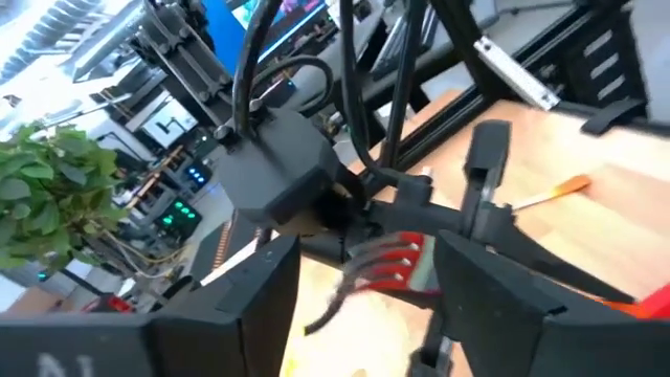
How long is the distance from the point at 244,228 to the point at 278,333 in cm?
331.4

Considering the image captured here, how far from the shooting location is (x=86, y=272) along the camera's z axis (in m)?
4.484

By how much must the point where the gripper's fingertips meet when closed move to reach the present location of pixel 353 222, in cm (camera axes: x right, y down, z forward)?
(0.0, 0.1, 11.5)

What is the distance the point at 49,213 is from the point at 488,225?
1.602 ft

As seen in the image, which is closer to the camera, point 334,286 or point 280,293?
point 280,293

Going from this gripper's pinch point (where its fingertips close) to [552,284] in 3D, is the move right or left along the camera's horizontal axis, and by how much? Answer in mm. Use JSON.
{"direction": "right", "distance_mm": 34}

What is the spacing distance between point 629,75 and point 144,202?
510.0 cm

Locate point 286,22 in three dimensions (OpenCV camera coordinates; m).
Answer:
(-0.174, -0.573, 1.143)

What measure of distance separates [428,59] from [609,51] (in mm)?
321

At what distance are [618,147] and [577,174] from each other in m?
0.048

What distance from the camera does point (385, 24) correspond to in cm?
115.5

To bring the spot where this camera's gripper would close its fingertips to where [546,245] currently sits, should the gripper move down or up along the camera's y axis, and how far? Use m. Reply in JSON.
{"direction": "down", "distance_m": 0.032}

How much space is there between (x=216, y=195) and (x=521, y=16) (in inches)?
168.92

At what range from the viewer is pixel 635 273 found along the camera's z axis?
0.257 metres

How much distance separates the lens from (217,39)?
88.9 centimetres

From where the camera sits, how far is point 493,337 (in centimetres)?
7.5

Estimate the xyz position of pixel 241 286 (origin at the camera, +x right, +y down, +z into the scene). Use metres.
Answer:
(-0.020, 0.019, 0.069)

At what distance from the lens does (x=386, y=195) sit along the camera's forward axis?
1.877 ft

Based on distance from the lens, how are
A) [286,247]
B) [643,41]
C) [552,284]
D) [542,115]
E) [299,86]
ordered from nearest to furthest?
1. [552,284]
2. [286,247]
3. [542,115]
4. [299,86]
5. [643,41]

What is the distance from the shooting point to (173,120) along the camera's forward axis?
485.5cm

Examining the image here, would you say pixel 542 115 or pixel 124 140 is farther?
pixel 124 140

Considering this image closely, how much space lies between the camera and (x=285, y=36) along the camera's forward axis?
3.669ft

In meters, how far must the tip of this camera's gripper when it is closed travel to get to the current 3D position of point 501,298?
0.046

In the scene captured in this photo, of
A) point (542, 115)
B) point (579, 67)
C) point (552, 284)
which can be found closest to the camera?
point (552, 284)

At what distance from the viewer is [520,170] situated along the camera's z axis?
416mm

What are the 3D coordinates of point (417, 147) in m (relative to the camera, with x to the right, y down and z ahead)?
(0.138, -0.078, 0.588)

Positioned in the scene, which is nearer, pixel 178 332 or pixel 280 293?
pixel 178 332
